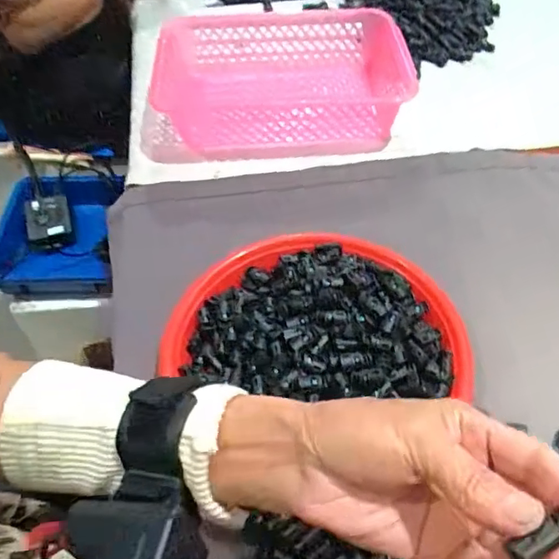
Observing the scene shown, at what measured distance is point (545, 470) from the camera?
215 mm

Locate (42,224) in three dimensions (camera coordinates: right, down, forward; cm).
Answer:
(-41.4, -9.7, 96.6)

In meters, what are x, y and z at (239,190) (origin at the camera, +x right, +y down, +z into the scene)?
(-0.045, -0.102, 0.620)

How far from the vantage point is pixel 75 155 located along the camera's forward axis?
3.460 ft

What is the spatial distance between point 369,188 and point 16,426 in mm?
427

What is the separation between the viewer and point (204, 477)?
0.862 feet

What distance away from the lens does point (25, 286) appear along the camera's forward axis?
926mm

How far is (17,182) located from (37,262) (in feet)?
0.66

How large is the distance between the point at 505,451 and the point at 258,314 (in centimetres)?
28.6

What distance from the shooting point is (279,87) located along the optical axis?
0.80 metres

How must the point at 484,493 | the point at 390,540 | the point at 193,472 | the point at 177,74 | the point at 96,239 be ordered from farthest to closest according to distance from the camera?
the point at 96,239
the point at 177,74
the point at 193,472
the point at 390,540
the point at 484,493

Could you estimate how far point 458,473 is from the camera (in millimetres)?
207

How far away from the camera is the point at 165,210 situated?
62.1 cm

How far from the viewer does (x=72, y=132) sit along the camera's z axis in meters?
1.17

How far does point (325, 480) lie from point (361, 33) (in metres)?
0.66

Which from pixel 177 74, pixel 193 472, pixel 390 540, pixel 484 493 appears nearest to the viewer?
pixel 484 493

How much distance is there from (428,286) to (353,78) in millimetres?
413

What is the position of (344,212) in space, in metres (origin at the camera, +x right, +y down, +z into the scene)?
(0.072, -0.074, 0.589)

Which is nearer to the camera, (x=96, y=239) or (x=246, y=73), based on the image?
(x=246, y=73)

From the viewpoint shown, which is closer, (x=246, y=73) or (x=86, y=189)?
(x=246, y=73)

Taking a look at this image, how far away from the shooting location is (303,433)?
24.3cm

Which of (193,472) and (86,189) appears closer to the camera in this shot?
(193,472)

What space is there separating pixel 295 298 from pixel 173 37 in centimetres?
45.4
